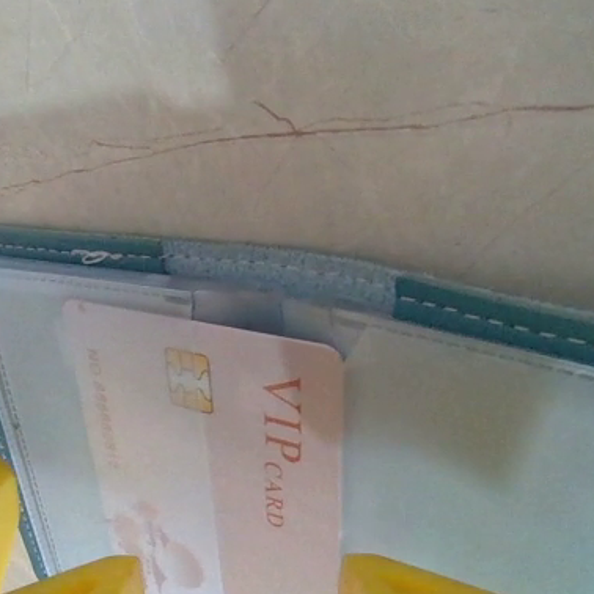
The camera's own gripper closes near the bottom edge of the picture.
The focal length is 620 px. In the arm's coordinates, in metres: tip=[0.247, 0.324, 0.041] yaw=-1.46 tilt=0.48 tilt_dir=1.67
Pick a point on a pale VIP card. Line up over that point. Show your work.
Pale VIP card: at (238, 478)
Where the gripper would land: (297, 499)
Offset right in the picture ≈ -0.012 m
Offset up in the picture ≈ 0.001 m
Picture right, in the arm's axes = (cos(yaw), sin(yaw)) = (cos(-1.46), sin(-1.46)) = (0.111, -0.994)
Picture up, in the arm's axes = (-sin(yaw), cos(yaw)) = (0.994, 0.111)
Move = offset right × picture right + offset up × picture up = -0.012 × (0.111, -0.994) + 0.001 × (0.994, 0.111) = (0.000, 0.012) m
Goal = tip + move = (0.247, 0.324) + (0.000, 0.012) = (0.247, 0.336) m
Length of the move = √(0.000² + 0.012²) = 0.012 m
Lined up before the move (within 0.02 m)? 0.012 < 0.02, so yes
